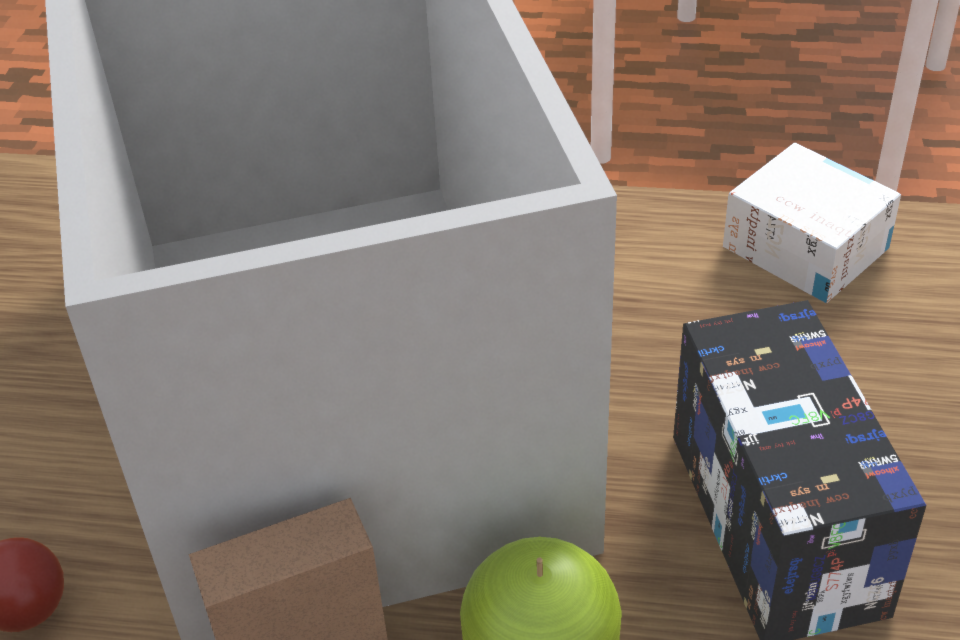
Measured from the camera, the farther of the box at <793, 472> and pixel <186, 19> is pixel <186, 19>.
The z-distance from the camera to pixel <379, 9> is 76 centimetres.
Measured from the camera, the ball at <28, 584> is 62 centimetres away.
Of pixel <423, 4> and pixel <954, 103>, the one nearer the lens is pixel <423, 4>.
The depth of pixel <16, 46> is 215 centimetres.
Pixel <379, 9> and the ball at <28, 584> sit about 36 centimetres from each other.
